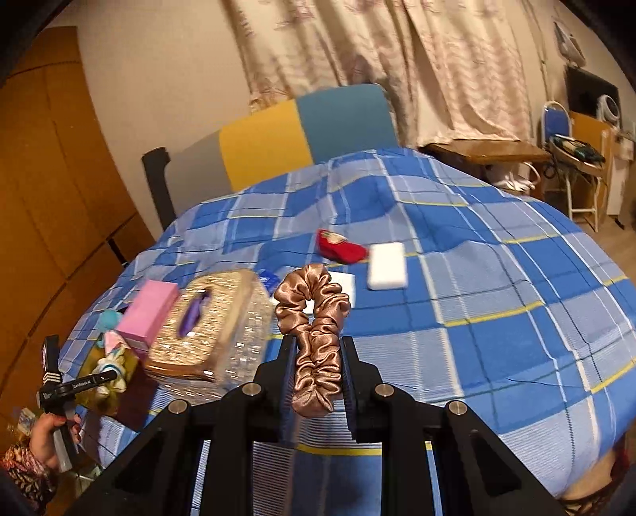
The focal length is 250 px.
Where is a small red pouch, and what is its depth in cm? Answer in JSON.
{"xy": [342, 248], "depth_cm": 43.1}
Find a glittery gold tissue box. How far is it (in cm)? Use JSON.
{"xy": [207, 326], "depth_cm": 24.4}
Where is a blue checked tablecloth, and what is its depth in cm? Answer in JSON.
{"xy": [497, 298], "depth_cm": 27.6}
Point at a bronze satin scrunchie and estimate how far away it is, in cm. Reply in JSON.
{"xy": [314, 337], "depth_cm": 11.5}
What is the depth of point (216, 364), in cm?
21.2
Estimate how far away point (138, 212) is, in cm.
136.0
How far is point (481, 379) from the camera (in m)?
0.205
